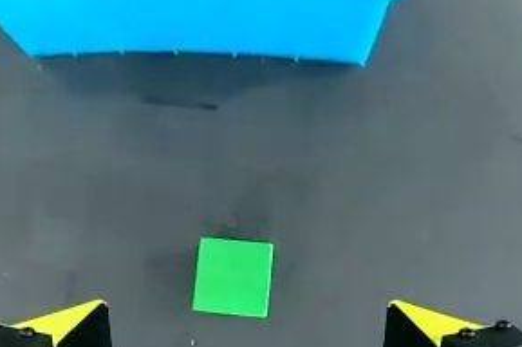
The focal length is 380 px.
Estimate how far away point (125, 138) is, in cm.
18.8
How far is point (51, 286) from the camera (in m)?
0.166
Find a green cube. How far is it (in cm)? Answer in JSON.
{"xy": [233, 277], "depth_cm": 14.0}
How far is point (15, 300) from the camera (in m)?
0.163
